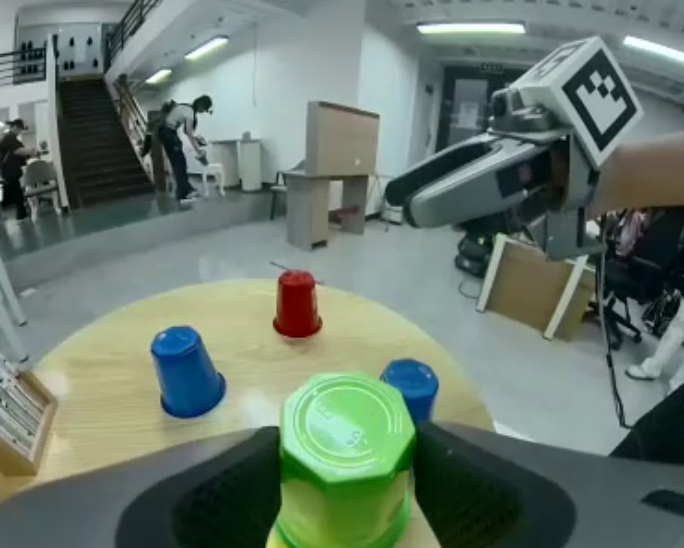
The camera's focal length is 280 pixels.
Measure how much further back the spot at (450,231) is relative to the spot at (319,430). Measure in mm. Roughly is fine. ~3580 mm
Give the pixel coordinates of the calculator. Not found
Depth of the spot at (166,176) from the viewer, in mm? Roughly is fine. ~3344 mm
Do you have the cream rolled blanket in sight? Nope
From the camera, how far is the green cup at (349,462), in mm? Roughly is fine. ~75 mm
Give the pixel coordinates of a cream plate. Not in the image
